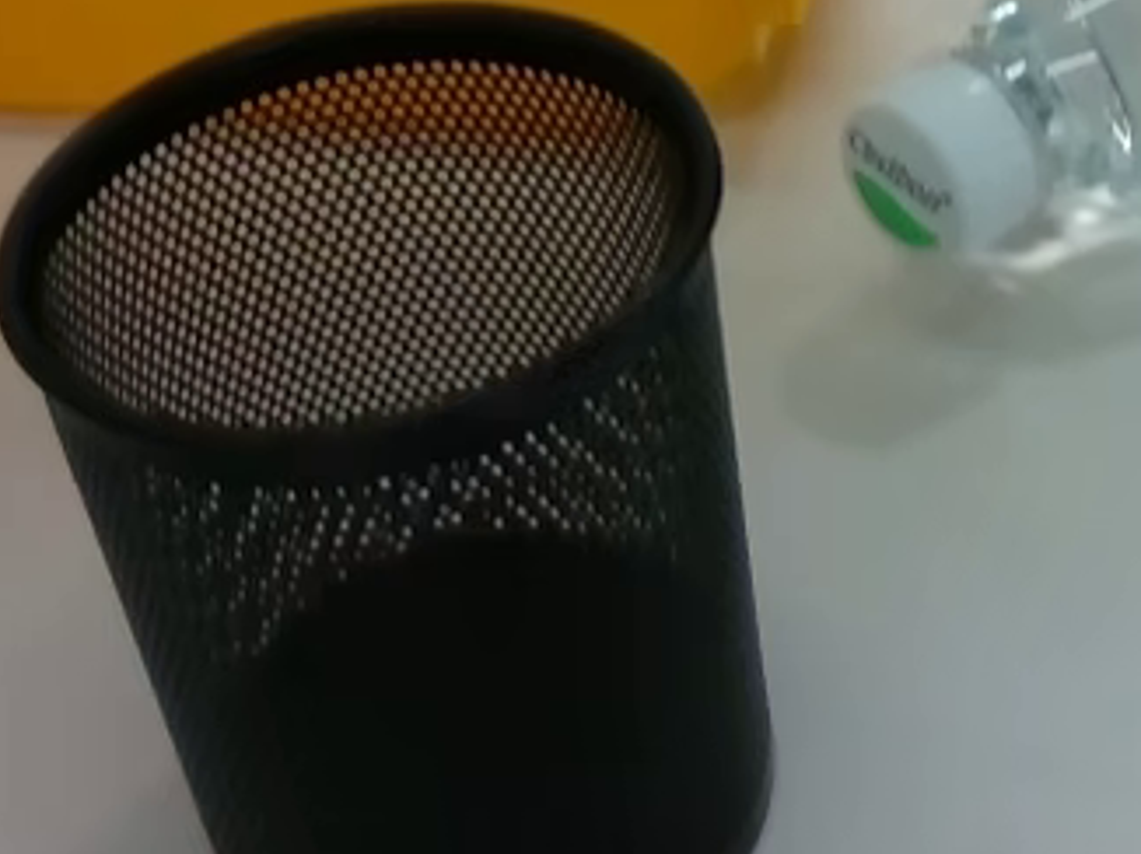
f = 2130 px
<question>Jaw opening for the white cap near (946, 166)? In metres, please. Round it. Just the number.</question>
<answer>0.03</answer>
